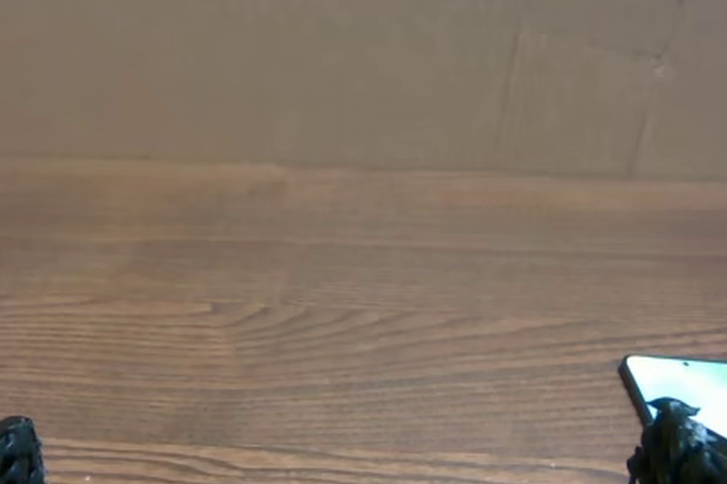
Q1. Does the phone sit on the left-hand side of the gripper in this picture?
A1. no

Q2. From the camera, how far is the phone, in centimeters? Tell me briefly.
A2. Around 33.5 cm.

